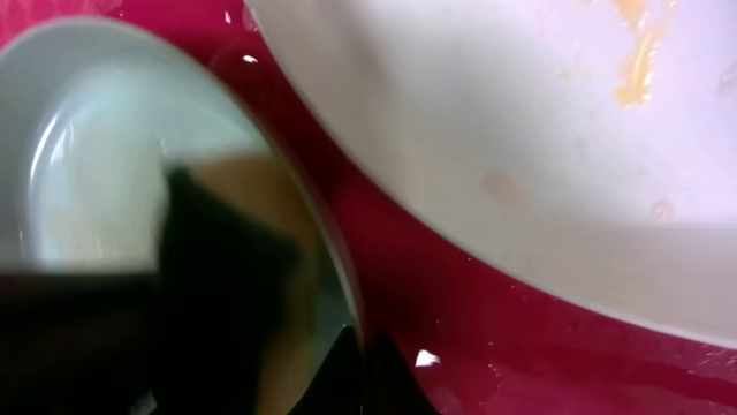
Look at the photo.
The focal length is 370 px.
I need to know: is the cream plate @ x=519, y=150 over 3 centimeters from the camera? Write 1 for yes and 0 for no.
1

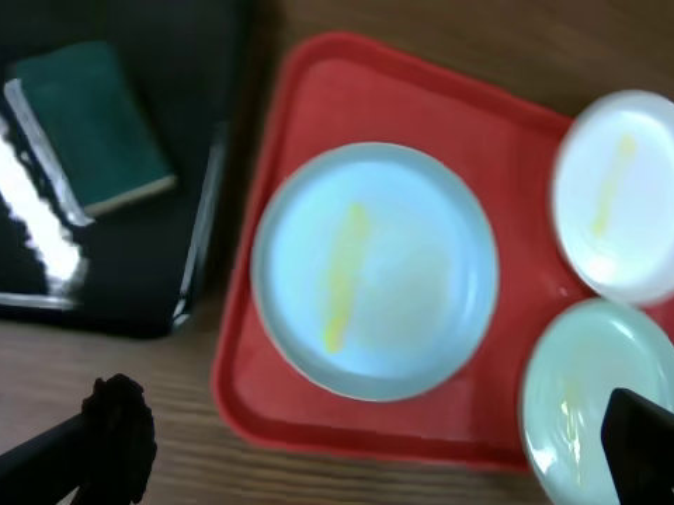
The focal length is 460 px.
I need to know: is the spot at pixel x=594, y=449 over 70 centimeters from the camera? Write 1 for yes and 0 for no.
0

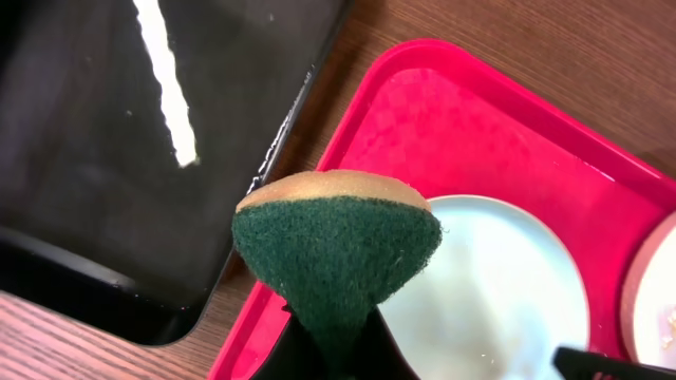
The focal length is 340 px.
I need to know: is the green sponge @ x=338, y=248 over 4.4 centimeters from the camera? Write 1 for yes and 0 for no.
1

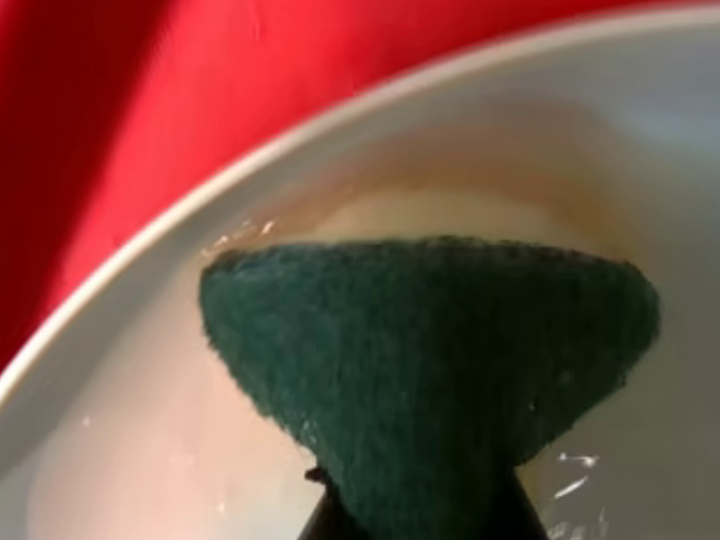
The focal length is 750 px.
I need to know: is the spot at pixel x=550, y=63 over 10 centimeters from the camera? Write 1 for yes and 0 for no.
0

